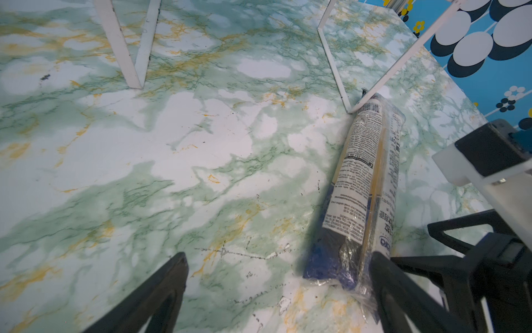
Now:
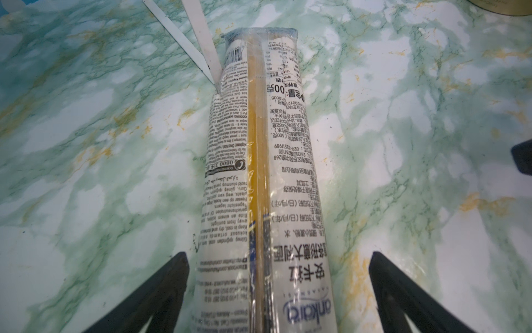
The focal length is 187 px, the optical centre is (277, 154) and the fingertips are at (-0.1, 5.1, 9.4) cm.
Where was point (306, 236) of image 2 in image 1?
[392, 217]
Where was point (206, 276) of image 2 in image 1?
[345, 201]
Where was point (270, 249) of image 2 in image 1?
[378, 210]
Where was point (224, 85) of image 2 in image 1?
[368, 120]
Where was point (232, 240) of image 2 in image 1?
[362, 195]
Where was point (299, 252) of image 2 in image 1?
[390, 221]
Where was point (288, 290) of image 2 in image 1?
[383, 232]
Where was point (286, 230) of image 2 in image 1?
[387, 208]
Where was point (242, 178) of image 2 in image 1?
[370, 171]
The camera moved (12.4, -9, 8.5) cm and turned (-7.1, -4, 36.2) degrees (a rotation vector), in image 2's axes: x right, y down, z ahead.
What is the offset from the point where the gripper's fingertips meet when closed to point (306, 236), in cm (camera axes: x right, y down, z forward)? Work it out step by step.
Same point in image 1: (392, 217)
Lens distortion: small
Corrected for the turn = (392, 217) rotated by (7.1, 4, -36.2) degrees = (418, 110)
Disparity in y = 110 - 236 = -126 px
Pixels from centre = 110 - 154 = -44 px
Depth = (focal length * move down - pixels from centre * move ahead) / disparity = (187 * (-9) - (-44) * 8.5) / (-126) = (-1683 - (-374)) / (-126) = -1309 / (-126) = 10.4 cm
Right of the camera: about 1.6 cm
Down from the camera: about 4.3 cm
Offset = (right, down, depth) - fingertips = (1.6, 4.3, 10.4) - (-0.1, 5.1, 9.4) = (1.7, -0.8, 1.0) cm
Between the fingers? maybe
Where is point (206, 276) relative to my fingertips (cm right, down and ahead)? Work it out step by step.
Same point in image 1: (345, 201)
Lens distortion: small
Corrected for the turn = (345, 201) rotated by (7.1, 4, -36.2) degrees = (367, 126)
Disparity in x = 367 - 206 = 161 px
Pixels from centre = 367 - 277 = 90 px
Depth = (focal length * move right - pixels from centre * move ahead) / disparity = (187 * 12.4 - 90 * 8.5) / 161 = (2318.8 - 765) / 161 = 1553.8 / 161 = 9.7 cm
Right of the camera: about -3.7 cm
Down from the camera: about 5.9 cm
Offset = (right, down, depth) - fingertips = (-3.7, 5.9, 9.7) - (-0.1, 5.1, 9.4) = (-3.6, 0.8, 0.3) cm
Between the fingers? maybe
